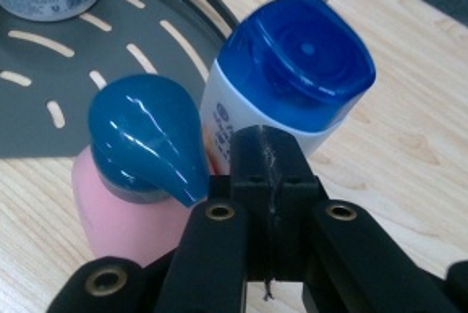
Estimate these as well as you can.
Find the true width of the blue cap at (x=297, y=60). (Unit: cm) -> About 4.1 centimetres
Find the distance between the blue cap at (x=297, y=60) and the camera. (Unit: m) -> About 0.103 metres
